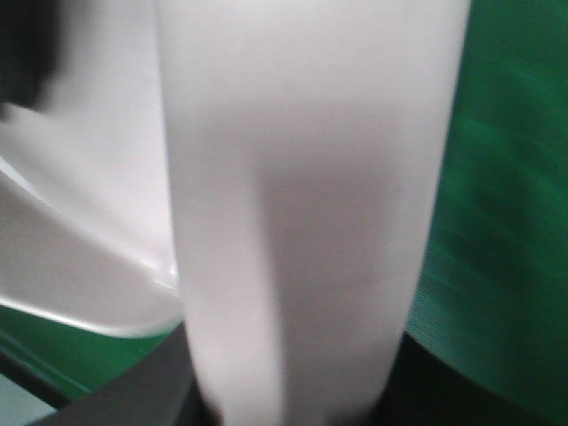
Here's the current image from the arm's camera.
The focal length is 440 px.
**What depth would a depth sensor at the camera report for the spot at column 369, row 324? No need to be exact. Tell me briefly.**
Depth: 7 centimetres.

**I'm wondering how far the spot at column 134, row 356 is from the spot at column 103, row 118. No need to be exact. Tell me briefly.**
Around 12 centimetres, point to point.

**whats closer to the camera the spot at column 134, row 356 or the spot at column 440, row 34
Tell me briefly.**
Looks like the spot at column 440, row 34.

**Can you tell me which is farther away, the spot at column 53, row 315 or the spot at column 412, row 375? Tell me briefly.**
The spot at column 53, row 315 is further away.

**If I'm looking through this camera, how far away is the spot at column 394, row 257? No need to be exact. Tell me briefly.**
The camera is 7 centimetres from the spot at column 394, row 257.

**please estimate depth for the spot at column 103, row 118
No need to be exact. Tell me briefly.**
Close to 20 centimetres.

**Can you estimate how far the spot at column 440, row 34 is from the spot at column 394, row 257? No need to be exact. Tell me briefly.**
3 centimetres or so.

